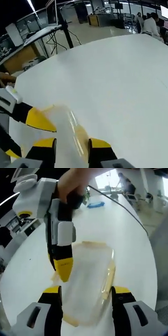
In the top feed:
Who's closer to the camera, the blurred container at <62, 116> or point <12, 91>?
point <12, 91>
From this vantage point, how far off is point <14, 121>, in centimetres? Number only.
22.7
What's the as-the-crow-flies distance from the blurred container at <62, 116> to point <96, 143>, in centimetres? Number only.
15.3
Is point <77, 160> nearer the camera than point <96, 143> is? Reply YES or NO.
NO
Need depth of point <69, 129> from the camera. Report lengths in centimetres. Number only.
19.1
